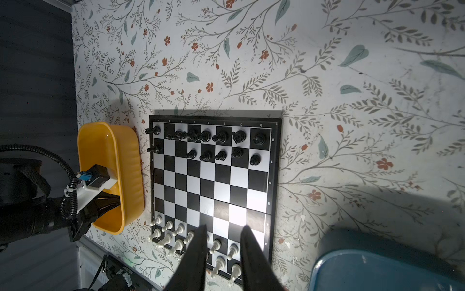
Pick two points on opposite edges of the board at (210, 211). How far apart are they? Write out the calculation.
Physical span: about 27.9 cm
Edges: (209, 269), (214, 117)
Span in the image = sqrt((214 - 209)^2 + (269 - 117)^2) = 152 px
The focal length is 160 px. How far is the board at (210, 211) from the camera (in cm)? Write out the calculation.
Distance from the camera = focal length * physical span / span in the image = 160 * 27.9 / 152 = 29.4 cm
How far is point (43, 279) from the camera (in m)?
0.55
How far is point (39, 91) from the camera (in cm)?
49.1
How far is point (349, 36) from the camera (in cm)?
21.0
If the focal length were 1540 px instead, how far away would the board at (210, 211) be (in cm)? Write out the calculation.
Distance from the camera = focal length * physical span / span in the image = 1540 * 27.9 / 152 = 282.7 cm
